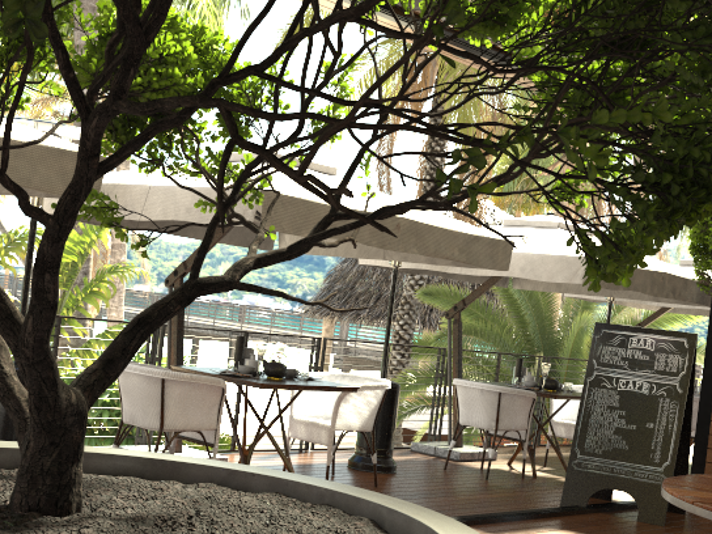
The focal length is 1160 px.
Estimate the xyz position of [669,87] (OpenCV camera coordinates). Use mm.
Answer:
(636, -364, 2371)

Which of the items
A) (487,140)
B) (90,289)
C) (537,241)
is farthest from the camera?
(90,289)

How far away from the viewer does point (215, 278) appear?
2567 millimetres

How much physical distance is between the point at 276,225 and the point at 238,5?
21.2 meters

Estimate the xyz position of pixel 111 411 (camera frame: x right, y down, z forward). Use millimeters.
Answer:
(-2984, 1770, 14127)

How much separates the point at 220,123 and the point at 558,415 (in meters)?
8.00

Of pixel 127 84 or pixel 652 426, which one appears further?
pixel 652 426

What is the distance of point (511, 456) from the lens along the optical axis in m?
11.4

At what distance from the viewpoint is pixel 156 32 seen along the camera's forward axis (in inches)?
66.9

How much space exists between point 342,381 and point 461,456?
2218 millimetres

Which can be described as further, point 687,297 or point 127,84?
point 687,297

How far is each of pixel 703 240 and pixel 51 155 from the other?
144 inches

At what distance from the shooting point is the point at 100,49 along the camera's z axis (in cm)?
349

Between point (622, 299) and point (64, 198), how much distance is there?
10.9 m

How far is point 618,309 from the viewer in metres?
17.5

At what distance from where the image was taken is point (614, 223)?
1.82 m

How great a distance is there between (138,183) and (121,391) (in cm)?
130

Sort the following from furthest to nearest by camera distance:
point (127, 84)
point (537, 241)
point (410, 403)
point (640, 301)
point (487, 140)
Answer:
point (410, 403) → point (640, 301) → point (537, 241) → point (127, 84) → point (487, 140)

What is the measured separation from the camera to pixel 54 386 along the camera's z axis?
86.1 inches

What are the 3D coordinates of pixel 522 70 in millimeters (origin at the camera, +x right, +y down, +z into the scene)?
(290, -342, 2031)

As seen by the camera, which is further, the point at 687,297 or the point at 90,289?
the point at 90,289

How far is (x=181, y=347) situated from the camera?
27.8 feet

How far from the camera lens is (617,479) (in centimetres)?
843
